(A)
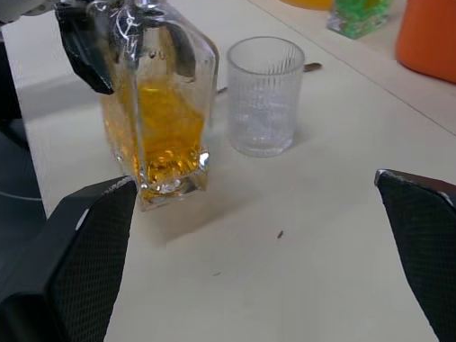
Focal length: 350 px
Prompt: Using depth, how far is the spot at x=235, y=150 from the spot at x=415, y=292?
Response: Measured point to point, the spot at x=235, y=150 and the spot at x=415, y=292 are 0.276 m apart.

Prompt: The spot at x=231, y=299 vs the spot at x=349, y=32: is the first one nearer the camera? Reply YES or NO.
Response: YES.

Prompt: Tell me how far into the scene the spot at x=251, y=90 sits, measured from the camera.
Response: Relative to the camera, the spot at x=251, y=90 sits at a depth of 0.292 m.

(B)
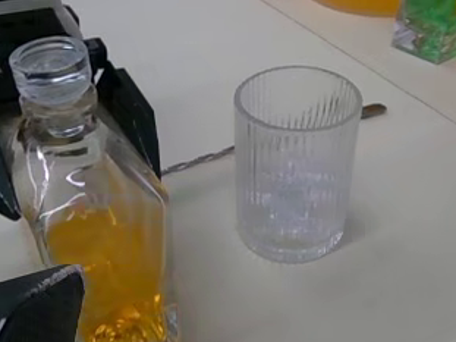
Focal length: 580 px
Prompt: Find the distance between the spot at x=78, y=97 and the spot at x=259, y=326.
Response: A straight line from the spot at x=78, y=97 to the spot at x=259, y=326 would be 0.160 m long.

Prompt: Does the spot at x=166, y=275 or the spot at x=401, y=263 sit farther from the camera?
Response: Of the two, the spot at x=166, y=275 and the spot at x=401, y=263, the farther is the spot at x=401, y=263.

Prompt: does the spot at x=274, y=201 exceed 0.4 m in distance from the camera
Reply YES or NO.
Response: NO.

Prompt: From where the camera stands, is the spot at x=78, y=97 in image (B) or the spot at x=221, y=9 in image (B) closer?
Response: Looking at the spot at x=78, y=97 in image (B) and the spot at x=221, y=9 in image (B), the camera sits closer to the spot at x=78, y=97 in image (B).

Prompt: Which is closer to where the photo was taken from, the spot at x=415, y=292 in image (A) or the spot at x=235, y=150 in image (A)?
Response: Comparing the spot at x=415, y=292 in image (A) with the spot at x=235, y=150 in image (A), the nearer to the camera is the spot at x=415, y=292 in image (A).

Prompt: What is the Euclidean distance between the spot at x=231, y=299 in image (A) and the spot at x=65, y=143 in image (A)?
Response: The real-world distance between the spot at x=231, y=299 in image (A) and the spot at x=65, y=143 in image (A) is approximately 0.231 m.

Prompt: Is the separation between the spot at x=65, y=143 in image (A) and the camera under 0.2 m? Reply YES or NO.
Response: NO.

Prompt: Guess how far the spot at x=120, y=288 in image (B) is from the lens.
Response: From where the picture was taken, the spot at x=120, y=288 in image (B) is about 0.235 m away.

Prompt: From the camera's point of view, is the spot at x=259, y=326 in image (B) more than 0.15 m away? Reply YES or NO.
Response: YES.

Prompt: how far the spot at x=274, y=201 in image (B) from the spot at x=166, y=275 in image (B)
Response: distance from the spot at x=274, y=201 in image (B) to the spot at x=166, y=275 in image (B) is roughly 0.088 m

